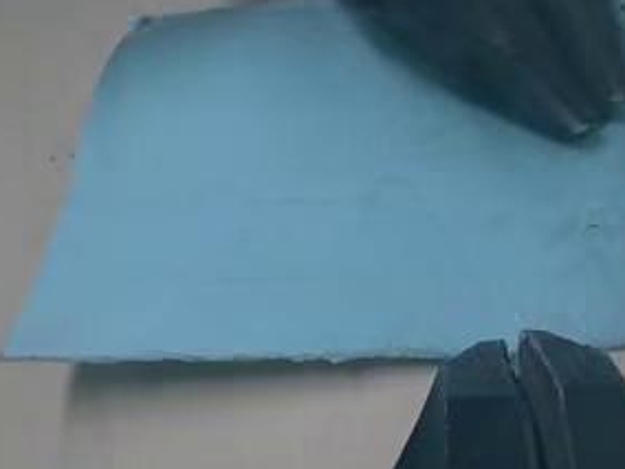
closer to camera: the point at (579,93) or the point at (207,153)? The point at (579,93)
